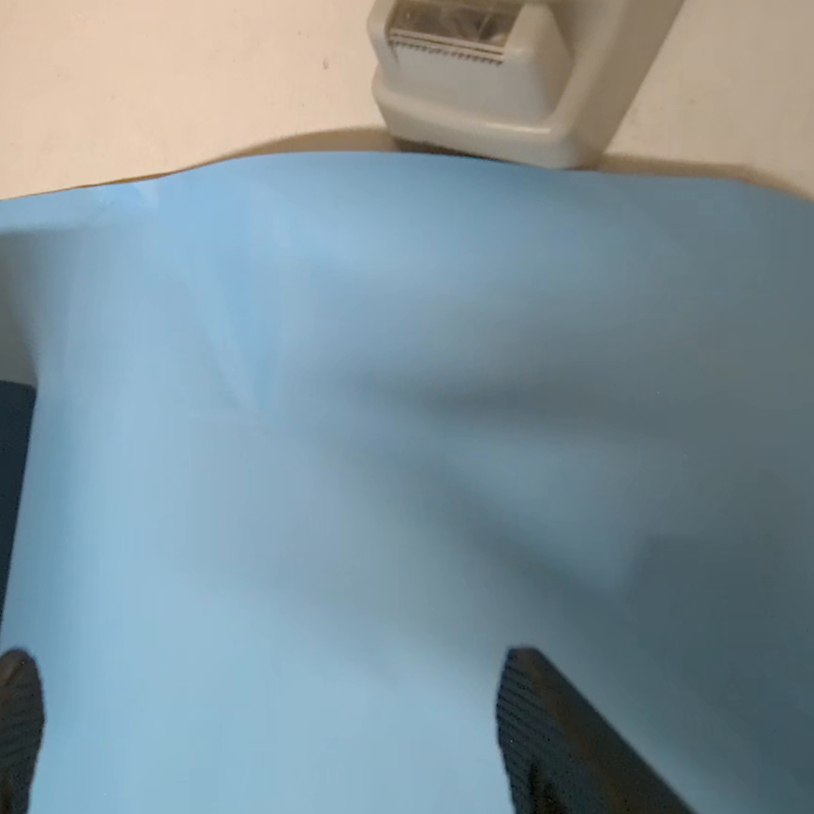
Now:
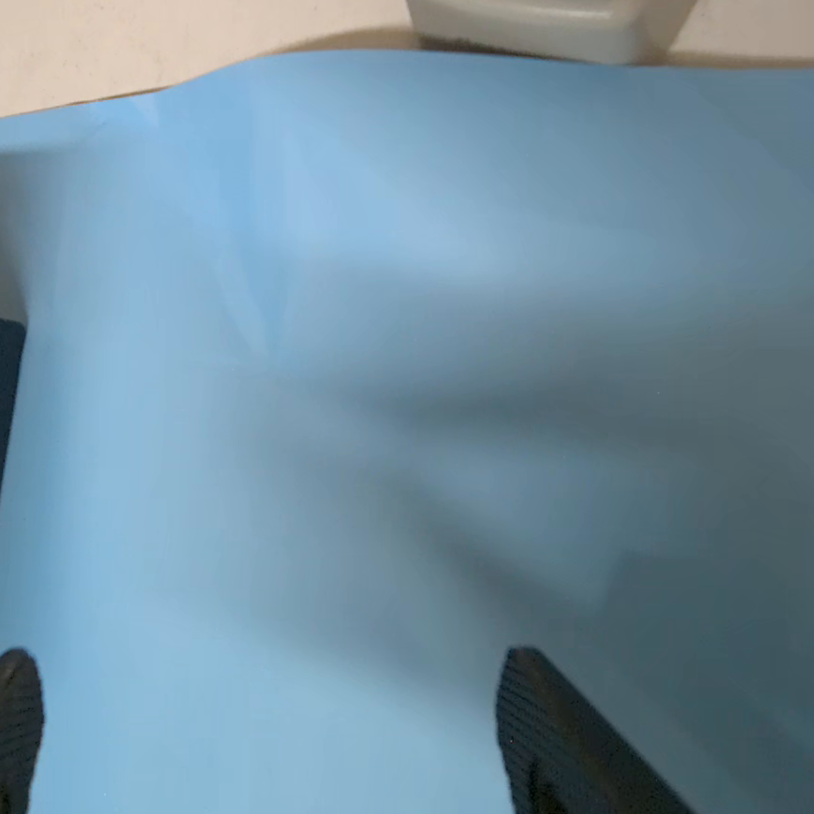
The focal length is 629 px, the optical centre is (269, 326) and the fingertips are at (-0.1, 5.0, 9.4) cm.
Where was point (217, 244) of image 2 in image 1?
[213, 314]
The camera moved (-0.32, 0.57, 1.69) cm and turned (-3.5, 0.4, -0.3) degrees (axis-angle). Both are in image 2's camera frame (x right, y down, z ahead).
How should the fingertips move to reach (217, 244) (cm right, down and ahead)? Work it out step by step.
Match in image 1: (213, 314)
Lens distortion: small, but non-square pixels can throw off triangulation
Estimated depth ~ 16.2 cm
Right of the camera = (x - centre x) * depth / focal length = (217 - 269) * 16.2 / 629 = -1.3 cm
Down from the camera = (y - centre y) * depth / focal length = (244 - 326) * 16.2 / 629 = -2.1 cm
Offset = (right, down, depth) - fingertips = (-1.3, -2.1, 16.2) - (-0.1, 5.0, 9.4) = (-1.2, -7.1, 6.8) cm
Is that point where the fingertips would close? no
